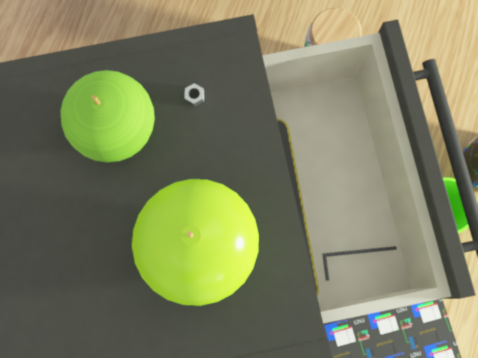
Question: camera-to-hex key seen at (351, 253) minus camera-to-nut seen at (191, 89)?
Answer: about 2.9 inches

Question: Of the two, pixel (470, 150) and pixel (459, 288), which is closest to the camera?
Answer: pixel (459, 288)

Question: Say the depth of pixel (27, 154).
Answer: about 16.2 inches

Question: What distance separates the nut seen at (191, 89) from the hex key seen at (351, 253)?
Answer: about 7.6 inches

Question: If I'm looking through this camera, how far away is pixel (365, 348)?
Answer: about 29.6 inches

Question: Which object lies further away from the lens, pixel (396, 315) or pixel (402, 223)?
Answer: pixel (396, 315)

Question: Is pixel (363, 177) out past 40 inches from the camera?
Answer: no

